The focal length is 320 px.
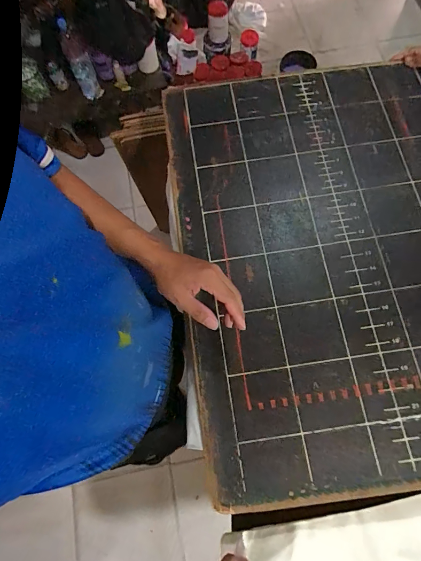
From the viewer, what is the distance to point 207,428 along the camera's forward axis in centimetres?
50.4

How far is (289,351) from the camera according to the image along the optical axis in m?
0.531

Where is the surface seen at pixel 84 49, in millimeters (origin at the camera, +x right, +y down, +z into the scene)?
(-553, -1013, 1408)

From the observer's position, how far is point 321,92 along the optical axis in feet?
2.255

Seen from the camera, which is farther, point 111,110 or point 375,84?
point 111,110

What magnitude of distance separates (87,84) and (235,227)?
52.71 inches

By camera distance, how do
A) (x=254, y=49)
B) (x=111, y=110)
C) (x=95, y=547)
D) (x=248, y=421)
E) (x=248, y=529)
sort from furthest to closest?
(x=254, y=49)
(x=111, y=110)
(x=95, y=547)
(x=248, y=529)
(x=248, y=421)

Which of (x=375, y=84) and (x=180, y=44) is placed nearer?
(x=375, y=84)

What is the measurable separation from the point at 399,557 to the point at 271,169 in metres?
0.705

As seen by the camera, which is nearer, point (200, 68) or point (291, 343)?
point (291, 343)

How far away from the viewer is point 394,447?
481 mm

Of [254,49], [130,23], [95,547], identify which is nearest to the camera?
[95,547]

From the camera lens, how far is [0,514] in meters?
1.249

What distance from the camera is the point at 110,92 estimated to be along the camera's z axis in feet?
5.094

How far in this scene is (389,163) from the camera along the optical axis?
62.7 cm

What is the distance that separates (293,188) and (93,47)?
4.477 feet

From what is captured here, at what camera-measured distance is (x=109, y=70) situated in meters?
1.495

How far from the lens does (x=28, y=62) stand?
1447 millimetres

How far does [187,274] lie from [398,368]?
14.60 inches

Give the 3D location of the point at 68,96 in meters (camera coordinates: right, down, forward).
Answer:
(-0.707, -0.918, 1.598)

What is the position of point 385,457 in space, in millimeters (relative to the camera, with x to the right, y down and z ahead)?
(260, 264, 477)

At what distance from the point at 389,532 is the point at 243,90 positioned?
875 mm

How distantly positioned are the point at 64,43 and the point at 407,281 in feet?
5.420
